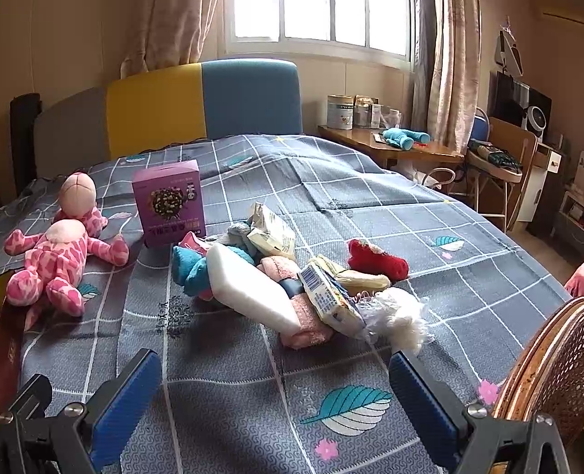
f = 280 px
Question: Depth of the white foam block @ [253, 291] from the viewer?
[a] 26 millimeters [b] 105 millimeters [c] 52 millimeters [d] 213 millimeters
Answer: d

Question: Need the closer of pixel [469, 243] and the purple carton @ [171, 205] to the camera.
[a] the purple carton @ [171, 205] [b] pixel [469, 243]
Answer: a

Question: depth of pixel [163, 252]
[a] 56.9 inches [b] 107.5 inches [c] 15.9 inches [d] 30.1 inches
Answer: c

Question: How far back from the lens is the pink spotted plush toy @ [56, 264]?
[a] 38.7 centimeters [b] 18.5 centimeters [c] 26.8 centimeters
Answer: c

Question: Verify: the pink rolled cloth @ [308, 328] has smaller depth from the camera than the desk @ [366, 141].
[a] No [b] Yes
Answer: b

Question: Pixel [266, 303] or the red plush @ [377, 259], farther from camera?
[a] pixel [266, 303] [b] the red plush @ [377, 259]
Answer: b

